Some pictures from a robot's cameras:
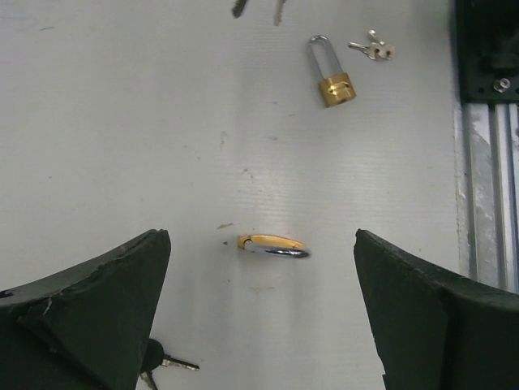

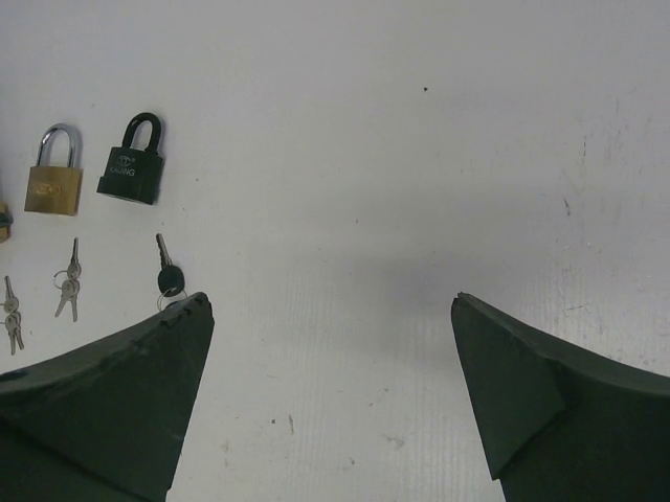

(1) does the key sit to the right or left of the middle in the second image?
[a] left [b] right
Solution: [a] left
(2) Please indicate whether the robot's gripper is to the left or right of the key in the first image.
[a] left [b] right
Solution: [a] left
